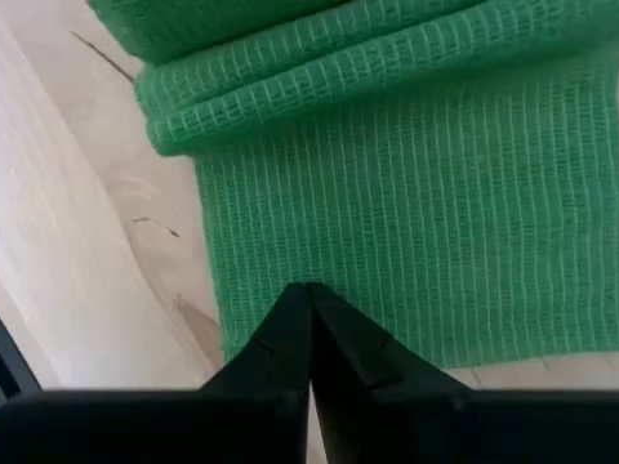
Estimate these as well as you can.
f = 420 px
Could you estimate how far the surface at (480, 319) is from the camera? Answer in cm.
Approximately 10 cm
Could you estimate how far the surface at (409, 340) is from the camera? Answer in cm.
Approximately 11 cm
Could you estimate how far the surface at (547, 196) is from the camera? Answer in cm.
Approximately 10 cm
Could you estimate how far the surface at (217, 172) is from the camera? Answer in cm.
Approximately 10 cm
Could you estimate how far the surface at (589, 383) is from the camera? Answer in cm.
Approximately 11 cm
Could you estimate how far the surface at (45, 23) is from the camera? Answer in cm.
Approximately 10 cm
